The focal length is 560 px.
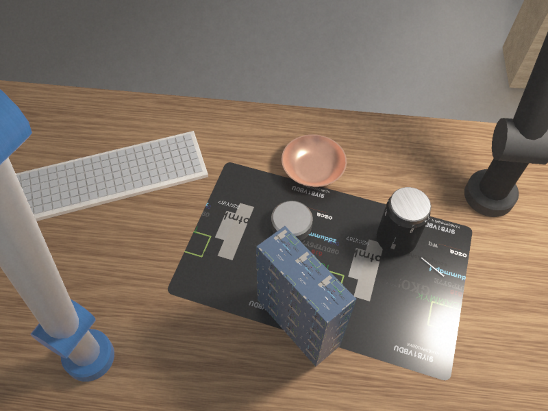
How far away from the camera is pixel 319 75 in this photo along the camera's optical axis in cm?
242.7

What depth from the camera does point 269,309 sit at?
104.0 cm

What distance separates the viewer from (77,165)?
1.219 meters

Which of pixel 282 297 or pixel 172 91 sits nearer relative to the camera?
pixel 282 297

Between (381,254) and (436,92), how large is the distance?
1.462 m

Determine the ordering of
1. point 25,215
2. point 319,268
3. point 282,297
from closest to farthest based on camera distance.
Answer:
point 25,215
point 319,268
point 282,297

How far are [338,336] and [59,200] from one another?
2.131ft

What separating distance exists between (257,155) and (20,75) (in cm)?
161.8

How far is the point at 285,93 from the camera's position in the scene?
2.365m

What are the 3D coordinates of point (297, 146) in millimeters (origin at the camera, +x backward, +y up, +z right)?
(-1252, 134, 53)

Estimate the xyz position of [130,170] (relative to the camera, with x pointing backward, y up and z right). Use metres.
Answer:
(-1.217, 0.076, -0.315)

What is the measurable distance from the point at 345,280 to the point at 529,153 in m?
0.416

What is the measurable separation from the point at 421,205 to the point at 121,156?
65.7 cm

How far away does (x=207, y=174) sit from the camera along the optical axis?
1.217 m

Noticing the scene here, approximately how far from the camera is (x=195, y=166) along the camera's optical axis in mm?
1226

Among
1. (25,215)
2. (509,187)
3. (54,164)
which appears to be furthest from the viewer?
(54,164)

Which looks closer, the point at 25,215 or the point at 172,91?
the point at 25,215

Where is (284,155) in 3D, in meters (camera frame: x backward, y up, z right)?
(-1.224, 0.110, 0.023)

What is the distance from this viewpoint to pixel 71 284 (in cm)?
108.5

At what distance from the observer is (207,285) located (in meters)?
1.087

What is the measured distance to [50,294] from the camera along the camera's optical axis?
0.668 meters

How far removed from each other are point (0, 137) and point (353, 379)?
0.778m
